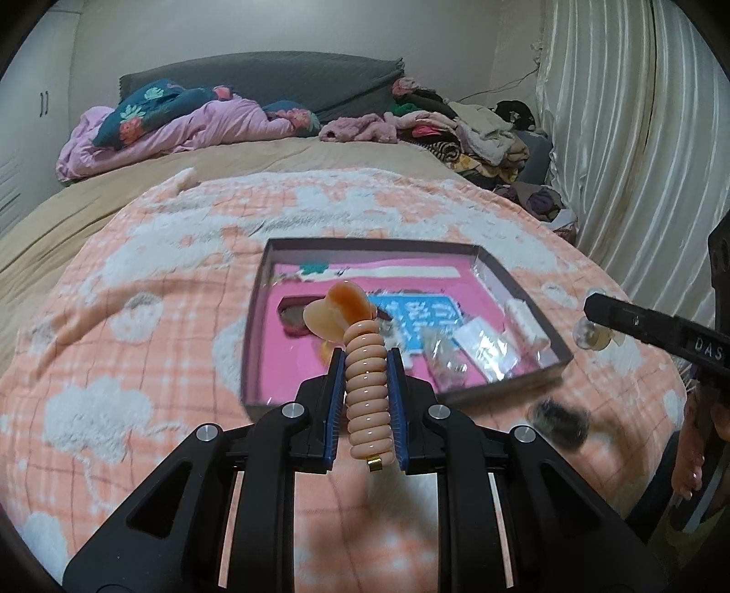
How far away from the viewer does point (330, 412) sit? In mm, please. roughly 80 millimetres
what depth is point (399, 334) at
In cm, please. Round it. roughly 26 centimetres
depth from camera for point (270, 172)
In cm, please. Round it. roughly 72 centimetres
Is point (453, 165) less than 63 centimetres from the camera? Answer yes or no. no
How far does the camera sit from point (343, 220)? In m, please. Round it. roughly 0.48 metres
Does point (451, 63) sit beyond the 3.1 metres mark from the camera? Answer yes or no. no
